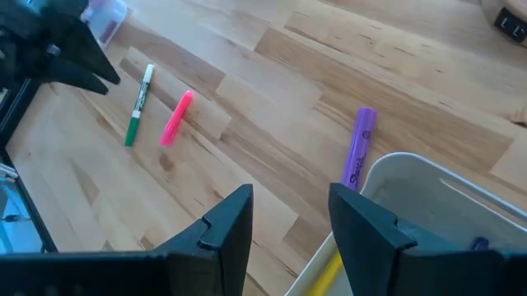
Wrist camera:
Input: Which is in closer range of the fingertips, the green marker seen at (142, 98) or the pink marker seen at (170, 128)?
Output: pink marker
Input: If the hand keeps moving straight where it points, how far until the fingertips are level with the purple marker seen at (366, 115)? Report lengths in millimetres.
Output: 161
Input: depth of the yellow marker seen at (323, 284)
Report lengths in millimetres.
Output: 260
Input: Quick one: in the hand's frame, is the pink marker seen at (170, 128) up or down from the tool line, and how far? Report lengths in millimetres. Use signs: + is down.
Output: +51
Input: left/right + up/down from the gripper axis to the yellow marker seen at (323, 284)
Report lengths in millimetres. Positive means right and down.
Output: +43, +159
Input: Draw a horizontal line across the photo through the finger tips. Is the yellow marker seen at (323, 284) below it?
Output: yes
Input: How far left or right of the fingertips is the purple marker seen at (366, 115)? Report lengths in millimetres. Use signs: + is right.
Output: +85
